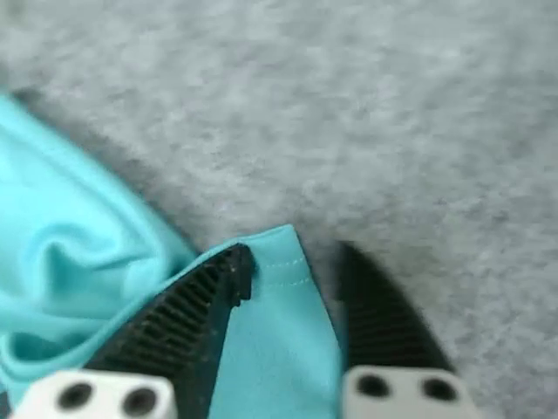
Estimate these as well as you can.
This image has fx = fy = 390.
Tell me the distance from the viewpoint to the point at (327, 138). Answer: 10.3 centimeters
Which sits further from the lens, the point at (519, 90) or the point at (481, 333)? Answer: the point at (481, 333)
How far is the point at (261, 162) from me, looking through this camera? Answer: 10.6 centimeters
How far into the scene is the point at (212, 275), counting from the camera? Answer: 10.8 centimeters
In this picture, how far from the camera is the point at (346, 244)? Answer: 11.4 centimeters
